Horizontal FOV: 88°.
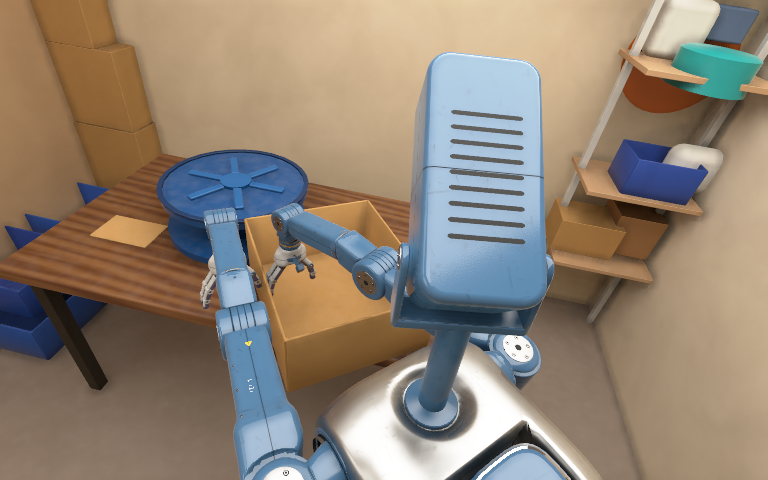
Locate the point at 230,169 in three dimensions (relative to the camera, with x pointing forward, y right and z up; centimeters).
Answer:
(156.5, -60.1, 27.6)

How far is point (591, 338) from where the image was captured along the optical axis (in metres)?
2.358

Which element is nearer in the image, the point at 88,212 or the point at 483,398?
the point at 483,398

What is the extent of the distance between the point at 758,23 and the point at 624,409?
1765 millimetres

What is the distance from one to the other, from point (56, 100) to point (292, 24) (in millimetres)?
1364

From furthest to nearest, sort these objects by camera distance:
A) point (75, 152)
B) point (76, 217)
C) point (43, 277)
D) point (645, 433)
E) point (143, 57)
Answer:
point (75, 152)
point (143, 57)
point (645, 433)
point (76, 217)
point (43, 277)

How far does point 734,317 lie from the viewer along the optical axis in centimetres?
143.5

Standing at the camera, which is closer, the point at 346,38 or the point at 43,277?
the point at 43,277

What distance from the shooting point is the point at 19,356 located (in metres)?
1.862

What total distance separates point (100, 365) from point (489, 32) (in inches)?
92.54

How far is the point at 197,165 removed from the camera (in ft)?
5.119

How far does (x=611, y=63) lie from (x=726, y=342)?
1216mm

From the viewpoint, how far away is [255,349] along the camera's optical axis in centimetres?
68.5

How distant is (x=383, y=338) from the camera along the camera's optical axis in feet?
3.634

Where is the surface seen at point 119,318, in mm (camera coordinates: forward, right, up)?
(2091, -1383, -410)

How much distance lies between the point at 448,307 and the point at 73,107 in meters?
2.655

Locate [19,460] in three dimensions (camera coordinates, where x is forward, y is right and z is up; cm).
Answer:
(153.0, -139.4, -84.4)

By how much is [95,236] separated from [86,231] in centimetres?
5.9

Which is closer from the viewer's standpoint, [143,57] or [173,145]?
[143,57]

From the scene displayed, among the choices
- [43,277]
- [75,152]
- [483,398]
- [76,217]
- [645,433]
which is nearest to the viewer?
[483,398]

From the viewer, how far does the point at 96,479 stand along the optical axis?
4.954 feet

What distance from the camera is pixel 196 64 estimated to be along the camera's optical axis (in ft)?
6.950

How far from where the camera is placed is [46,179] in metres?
2.175
